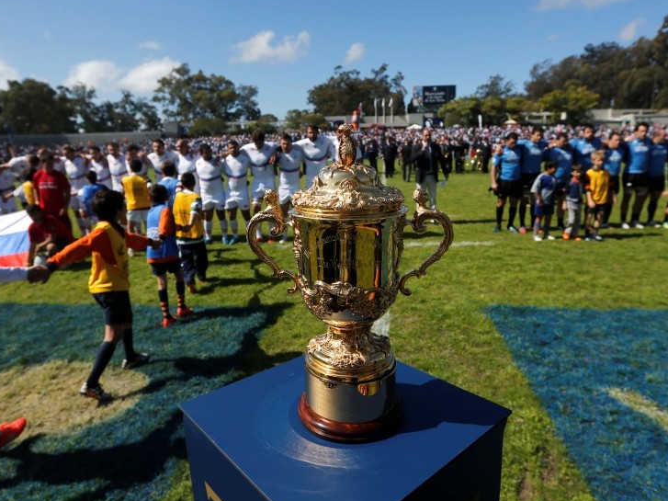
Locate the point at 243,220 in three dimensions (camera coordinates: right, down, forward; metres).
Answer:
(-2.30, -0.78, 10.84)

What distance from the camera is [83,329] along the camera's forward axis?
5455mm

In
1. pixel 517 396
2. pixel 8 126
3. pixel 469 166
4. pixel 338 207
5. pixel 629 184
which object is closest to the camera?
pixel 338 207

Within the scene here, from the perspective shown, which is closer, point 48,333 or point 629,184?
point 48,333

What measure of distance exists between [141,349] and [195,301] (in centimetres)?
152

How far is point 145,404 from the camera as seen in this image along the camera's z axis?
3833 mm

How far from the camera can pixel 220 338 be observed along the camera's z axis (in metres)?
4.97

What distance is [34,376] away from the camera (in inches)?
172

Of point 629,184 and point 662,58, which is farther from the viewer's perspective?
point 662,58

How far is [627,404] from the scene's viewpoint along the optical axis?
3.57 m

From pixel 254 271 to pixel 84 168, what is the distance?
7.78 m

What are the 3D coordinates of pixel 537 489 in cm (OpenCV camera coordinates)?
(131, 153, 277)

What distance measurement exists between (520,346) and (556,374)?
57cm

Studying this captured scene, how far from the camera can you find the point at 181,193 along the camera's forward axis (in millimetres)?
6323

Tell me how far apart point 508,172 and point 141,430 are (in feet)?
28.6

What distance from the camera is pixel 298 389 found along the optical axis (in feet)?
6.27

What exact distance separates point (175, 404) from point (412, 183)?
15.5 metres

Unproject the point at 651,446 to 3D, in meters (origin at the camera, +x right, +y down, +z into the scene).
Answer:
(2.28, 1.40, 3.09)

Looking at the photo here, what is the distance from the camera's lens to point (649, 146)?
31.6ft

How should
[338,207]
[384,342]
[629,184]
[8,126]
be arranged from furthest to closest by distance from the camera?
1. [8,126]
2. [629,184]
3. [384,342]
4. [338,207]

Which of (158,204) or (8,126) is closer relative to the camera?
(158,204)

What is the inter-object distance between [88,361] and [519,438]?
430 cm

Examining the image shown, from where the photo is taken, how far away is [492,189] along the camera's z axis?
394 inches
